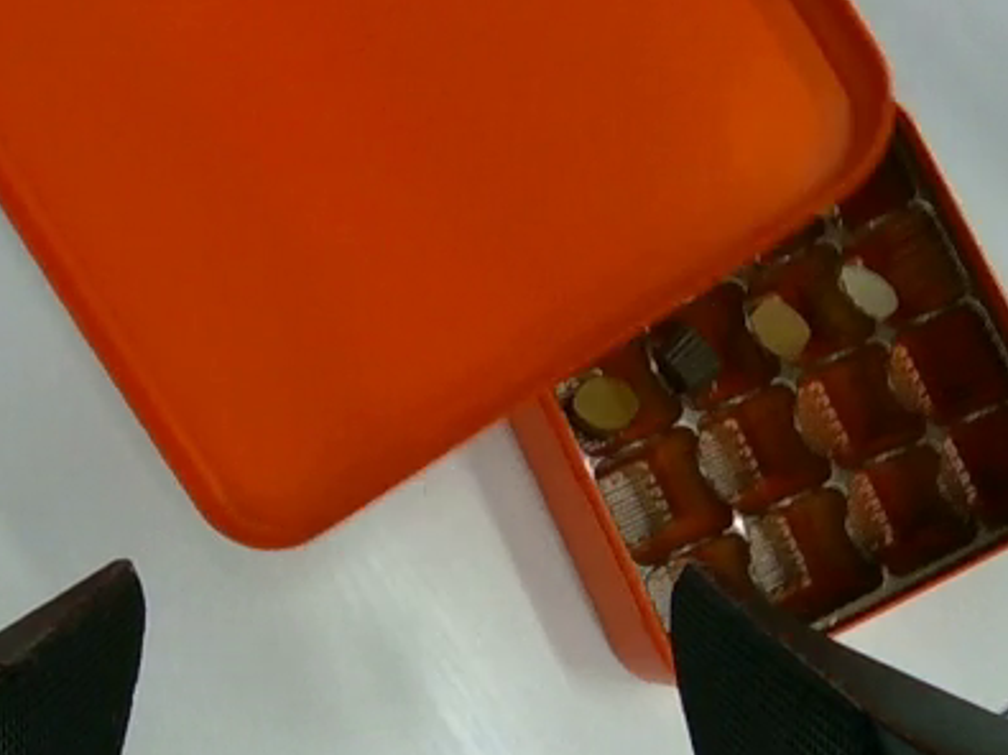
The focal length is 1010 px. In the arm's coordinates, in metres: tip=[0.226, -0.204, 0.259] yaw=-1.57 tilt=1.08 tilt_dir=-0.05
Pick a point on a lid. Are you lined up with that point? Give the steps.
Lid: pixel (350, 164)
Going straight down, the gripper lands at: (357, 646)
Error right in the image ≈ -0.008 m
Error up in the image ≈ 0.112 m
Image right, in the arm's axes = (cos(yaw), sin(yaw)) = (cos(-1.57), sin(-1.57)) = (0.001, -1.000)
Image up, in the arm's axes = (-sin(yaw), cos(yaw)) = (1.000, 0.001)
Move = error right × image right + error up × image up = -0.008 × (0.001, -1.000) + 0.112 × (1.000, 0.001) = (0.112, 0.008) m
Goal = tip + move = (0.226, -0.204) + (0.112, 0.008) = (0.338, -0.196) m
Distance to move = √(0.112² + 0.008²) = 0.112 m
Lined up (within 0.02 m)? 0.112 ≥ 0.02, so no
